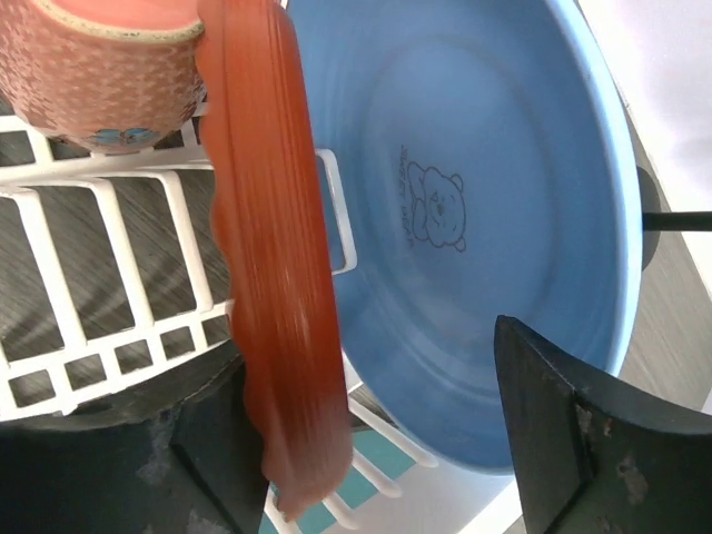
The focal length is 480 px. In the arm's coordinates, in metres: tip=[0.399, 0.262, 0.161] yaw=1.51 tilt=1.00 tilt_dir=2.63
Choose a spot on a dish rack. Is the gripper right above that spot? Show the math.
Dish rack: pixel (411, 494)
Where the gripper would land: (250, 293)
Gap right in the image: about 0.027 m
Gap up in the image: about -0.072 m
Image right, in the arm's axes = (cos(yaw), sin(yaw)) = (cos(1.51), sin(1.51)) = (0.061, 0.998)
Image up, in the arm's axes = (-sin(yaw), cos(yaw)) = (-0.998, 0.061)
Move = gap right * image right + gap up * image up = 0.027 * (0.061, 0.998) + (-0.072) * (-0.998, 0.061) = (0.074, 0.023) m
Target = tip + move = (0.399, 0.262) + (0.074, 0.023) = (0.473, 0.285) m
Distance to move = sqrt(0.074^2 + 0.023^2) = 0.077 m
Lined up (within 0.02 m)? 0.077 >= 0.02, so no
